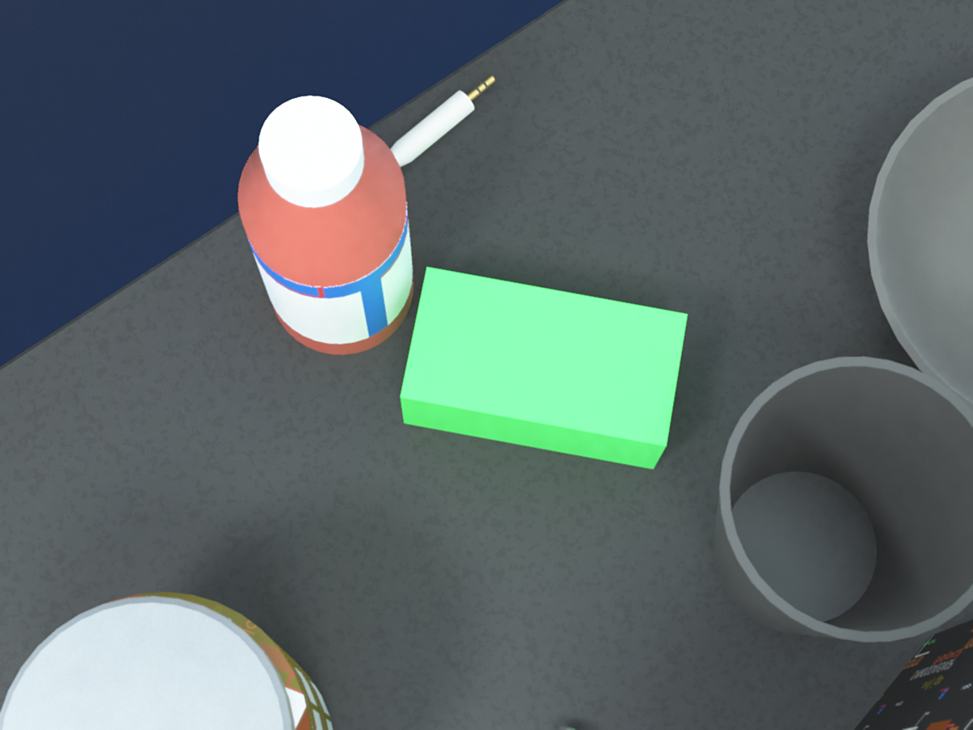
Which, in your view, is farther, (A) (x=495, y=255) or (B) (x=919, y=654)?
(A) (x=495, y=255)

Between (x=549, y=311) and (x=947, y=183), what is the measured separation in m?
0.16

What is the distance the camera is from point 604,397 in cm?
56.8

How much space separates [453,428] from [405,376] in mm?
38

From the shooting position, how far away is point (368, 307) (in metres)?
0.56

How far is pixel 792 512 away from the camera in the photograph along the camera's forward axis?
0.59 metres

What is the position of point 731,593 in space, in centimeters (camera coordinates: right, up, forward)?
(8.5, -7.9, 57.5)

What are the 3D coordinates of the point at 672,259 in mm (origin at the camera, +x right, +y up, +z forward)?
(70, 39, 622)

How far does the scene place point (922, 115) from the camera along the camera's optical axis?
593 mm

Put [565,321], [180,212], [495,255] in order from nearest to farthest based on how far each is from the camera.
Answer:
[565,321] < [495,255] < [180,212]

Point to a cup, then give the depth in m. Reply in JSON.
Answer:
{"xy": [849, 503], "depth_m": 0.595}

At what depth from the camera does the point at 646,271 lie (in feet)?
2.04

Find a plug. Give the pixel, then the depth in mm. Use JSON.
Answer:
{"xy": [438, 123], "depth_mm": 626}

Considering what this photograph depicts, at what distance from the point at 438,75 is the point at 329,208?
595 mm

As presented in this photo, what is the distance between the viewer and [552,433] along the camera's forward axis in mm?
577

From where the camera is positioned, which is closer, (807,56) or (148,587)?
(148,587)

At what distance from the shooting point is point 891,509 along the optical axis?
1.884ft

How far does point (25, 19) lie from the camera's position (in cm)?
73.0

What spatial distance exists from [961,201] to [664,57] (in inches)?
4.93
